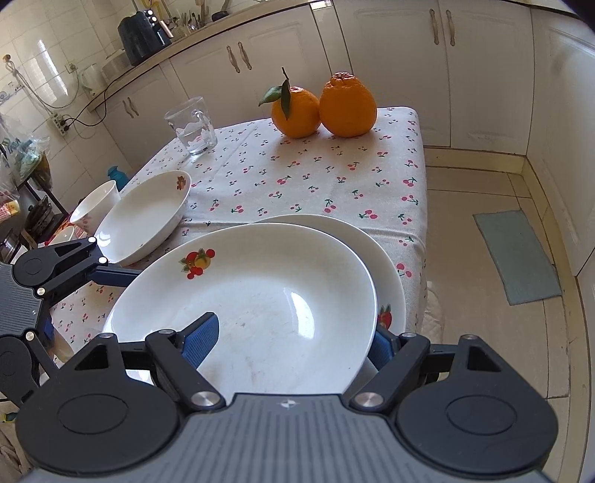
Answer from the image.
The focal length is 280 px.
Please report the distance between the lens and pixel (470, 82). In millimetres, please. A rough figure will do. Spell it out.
seven hundred ten millimetres

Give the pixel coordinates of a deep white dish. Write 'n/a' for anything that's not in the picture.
(145, 216)

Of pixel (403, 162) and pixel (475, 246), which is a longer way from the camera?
pixel (475, 246)

